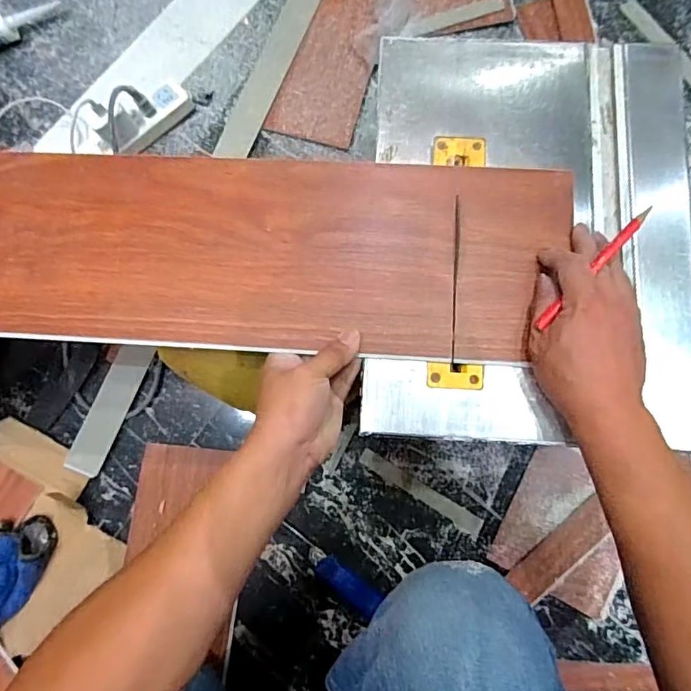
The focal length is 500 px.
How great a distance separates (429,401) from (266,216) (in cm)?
22.9

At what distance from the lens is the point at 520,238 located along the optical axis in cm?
44.6

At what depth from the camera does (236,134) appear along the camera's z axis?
2.662ft

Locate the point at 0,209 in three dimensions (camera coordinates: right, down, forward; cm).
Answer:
(-33.9, -13.5, 49.9)

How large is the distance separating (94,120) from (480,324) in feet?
2.138

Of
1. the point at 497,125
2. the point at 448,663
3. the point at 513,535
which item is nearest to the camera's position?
the point at 448,663

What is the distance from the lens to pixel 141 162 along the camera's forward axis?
0.500 m

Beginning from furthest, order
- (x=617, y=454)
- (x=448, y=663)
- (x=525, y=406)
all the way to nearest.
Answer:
1. (x=525, y=406)
2. (x=617, y=454)
3. (x=448, y=663)

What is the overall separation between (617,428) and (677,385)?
0.114 meters

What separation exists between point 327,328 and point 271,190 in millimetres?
147

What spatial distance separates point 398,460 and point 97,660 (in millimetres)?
457

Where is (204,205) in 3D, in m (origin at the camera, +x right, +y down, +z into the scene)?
(-0.135, -0.136, 0.480)

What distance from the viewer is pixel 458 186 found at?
1.505 feet

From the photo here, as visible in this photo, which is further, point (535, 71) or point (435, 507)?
point (435, 507)

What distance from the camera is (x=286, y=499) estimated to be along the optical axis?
0.390m

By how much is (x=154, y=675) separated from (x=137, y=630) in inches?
1.19

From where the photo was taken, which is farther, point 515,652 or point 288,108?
point 288,108

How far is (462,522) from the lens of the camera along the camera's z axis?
0.683 m

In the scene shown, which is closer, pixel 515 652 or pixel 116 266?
pixel 515 652

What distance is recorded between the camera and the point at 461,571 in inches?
14.33

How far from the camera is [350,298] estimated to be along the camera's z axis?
1.464 feet

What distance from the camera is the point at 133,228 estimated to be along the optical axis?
0.482 metres

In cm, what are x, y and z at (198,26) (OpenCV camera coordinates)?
(-25.4, -55.5, 85.5)
